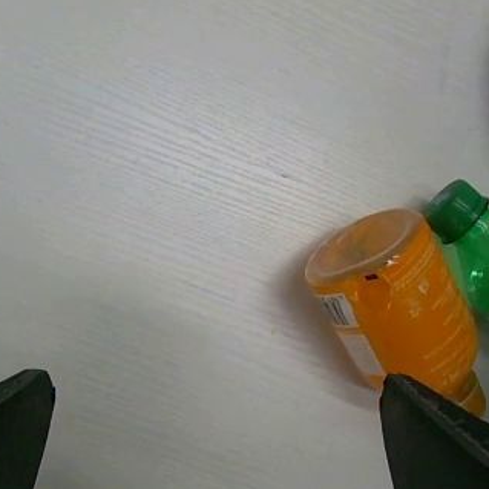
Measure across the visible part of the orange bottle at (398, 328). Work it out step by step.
True size: about 5.9 cm
Opposite edges: (352, 356), (460, 293)
Size in pixels = sqrt((460 - 352)^2 + (356 - 293)^2) = 125 px
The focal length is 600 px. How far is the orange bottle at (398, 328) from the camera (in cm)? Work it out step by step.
Distance = focal length * true size / size in pixels = 600 * 5.9 / 125 = 28.3 cm
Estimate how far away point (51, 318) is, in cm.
30.5
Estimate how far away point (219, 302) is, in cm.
32.1
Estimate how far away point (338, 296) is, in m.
0.275
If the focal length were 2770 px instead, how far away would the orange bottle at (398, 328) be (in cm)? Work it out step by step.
Distance = focal length * true size / size in pixels = 2770 * 5.9 / 125 = 130.7 cm
